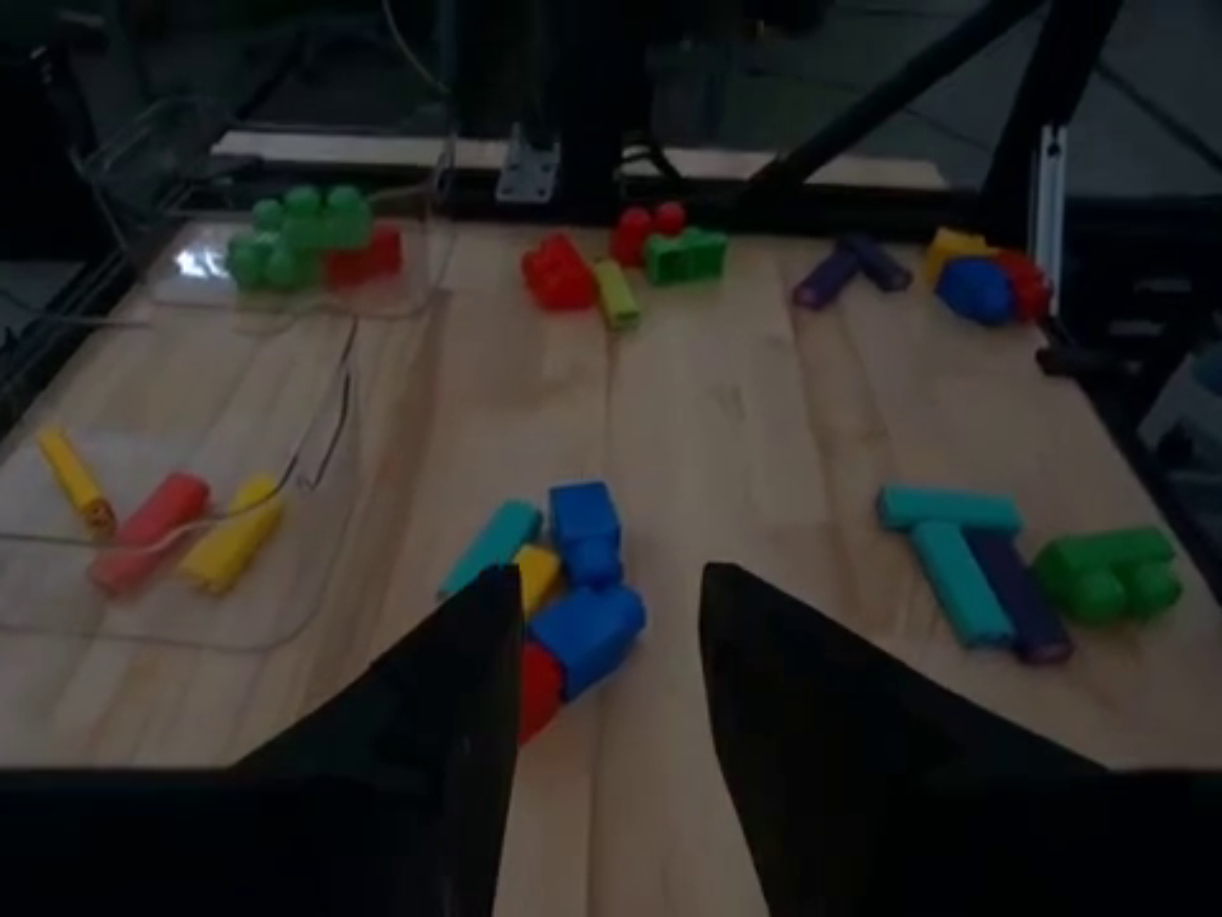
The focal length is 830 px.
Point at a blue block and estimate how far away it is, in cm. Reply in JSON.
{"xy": [586, 627], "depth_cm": 38.8}
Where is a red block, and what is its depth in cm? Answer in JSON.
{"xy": [543, 671], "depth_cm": 37.1}
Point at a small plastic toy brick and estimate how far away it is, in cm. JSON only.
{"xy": [220, 556], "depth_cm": 43.4}
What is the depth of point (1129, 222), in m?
0.72
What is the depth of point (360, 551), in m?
0.46
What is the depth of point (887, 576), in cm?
45.3
